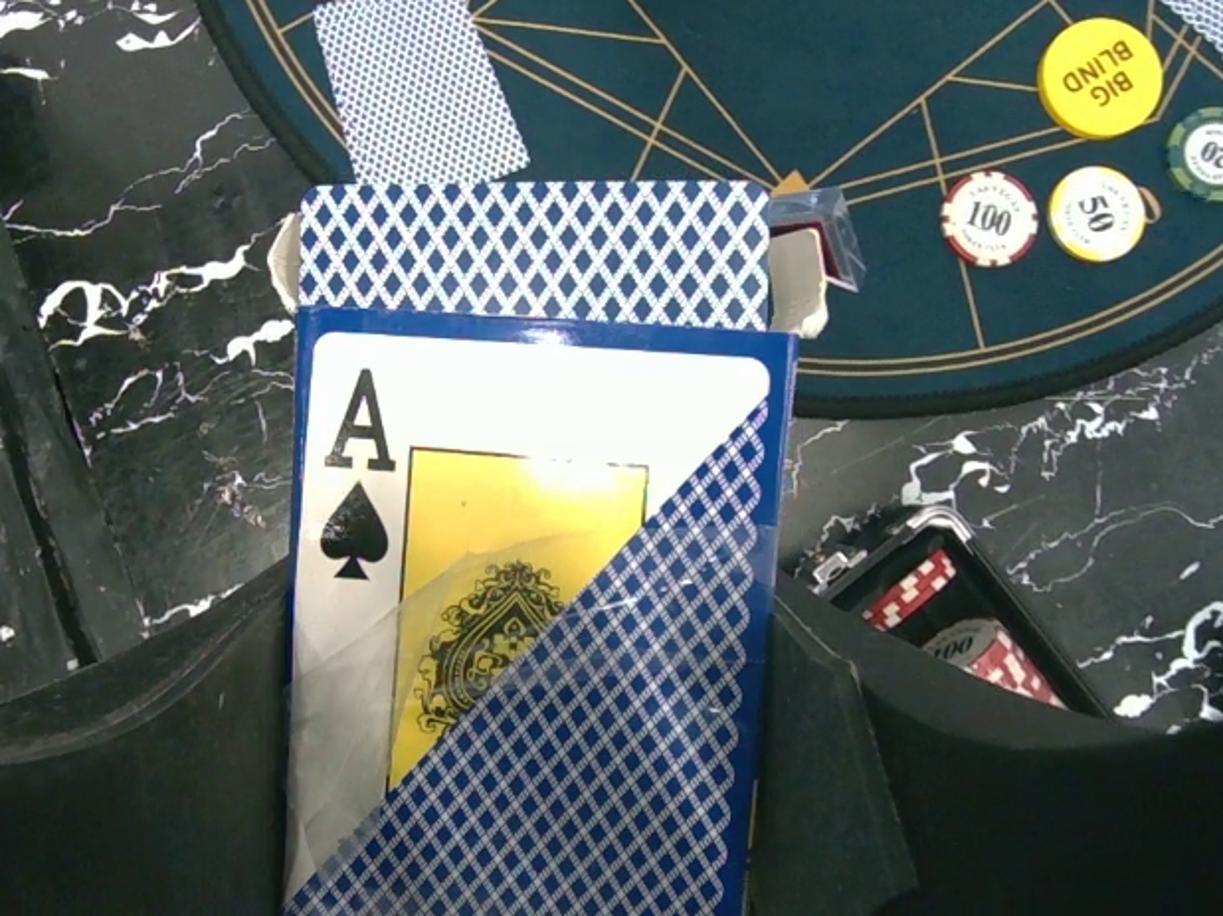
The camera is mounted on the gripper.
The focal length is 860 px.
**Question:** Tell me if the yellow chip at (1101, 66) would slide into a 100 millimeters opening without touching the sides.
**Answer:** Yes

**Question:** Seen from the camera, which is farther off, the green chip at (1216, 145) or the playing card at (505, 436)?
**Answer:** The green chip

